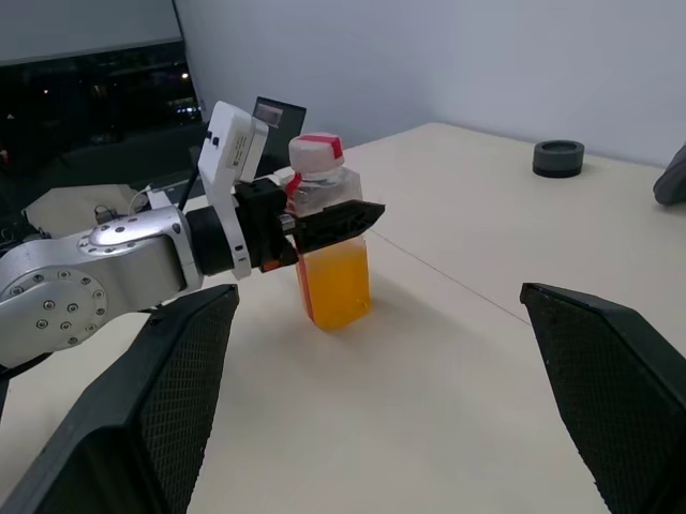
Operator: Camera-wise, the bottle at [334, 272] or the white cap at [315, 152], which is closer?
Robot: The white cap.
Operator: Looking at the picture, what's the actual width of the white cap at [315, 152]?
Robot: 3.7 centimetres.
